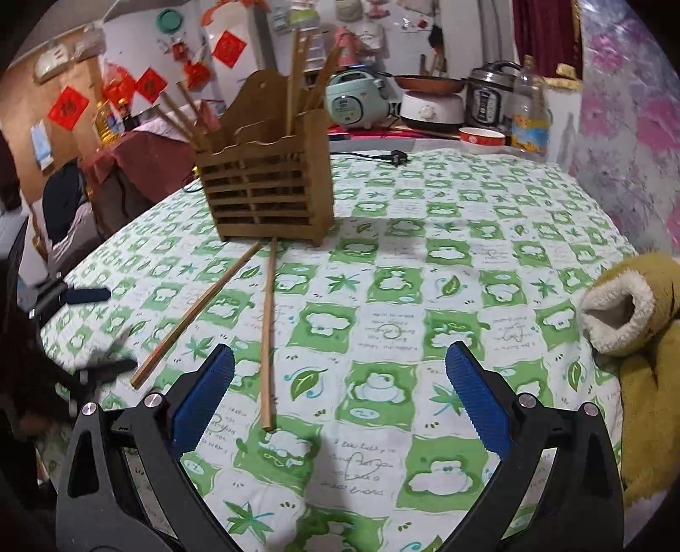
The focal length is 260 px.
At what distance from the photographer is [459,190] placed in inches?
13.55

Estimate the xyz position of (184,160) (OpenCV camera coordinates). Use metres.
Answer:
(-1.106, -0.790, 1.490)

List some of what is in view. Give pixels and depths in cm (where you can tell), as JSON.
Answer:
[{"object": "oil bottle", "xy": [529, 115], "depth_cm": 43.5}, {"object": "brown slatted wooden utensil holder", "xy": [268, 187], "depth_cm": 24.8}, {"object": "green-and-white tablecloth", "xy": [425, 297], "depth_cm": 19.6}, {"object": "bowl", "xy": [483, 138], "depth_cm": 48.5}, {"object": "yellow plush slipper", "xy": [633, 340]}]

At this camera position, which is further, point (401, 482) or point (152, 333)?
point (152, 333)

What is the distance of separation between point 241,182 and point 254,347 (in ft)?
0.572

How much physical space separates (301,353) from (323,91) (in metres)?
0.247

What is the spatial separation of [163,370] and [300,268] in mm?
157

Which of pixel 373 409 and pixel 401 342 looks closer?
pixel 373 409

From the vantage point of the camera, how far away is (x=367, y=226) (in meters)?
0.292

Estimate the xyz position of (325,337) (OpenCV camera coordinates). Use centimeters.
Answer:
(-1.1, 4.6, 18.0)

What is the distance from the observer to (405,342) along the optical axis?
0.167m

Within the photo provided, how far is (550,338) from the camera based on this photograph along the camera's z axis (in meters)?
0.142

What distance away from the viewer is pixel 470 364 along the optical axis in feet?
0.292

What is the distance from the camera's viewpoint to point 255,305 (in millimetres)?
213

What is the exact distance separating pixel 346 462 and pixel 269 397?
0.063 m

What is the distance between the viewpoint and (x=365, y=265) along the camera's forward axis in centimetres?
23.7

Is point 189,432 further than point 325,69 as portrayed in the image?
No

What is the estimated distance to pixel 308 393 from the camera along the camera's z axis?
0.147 metres
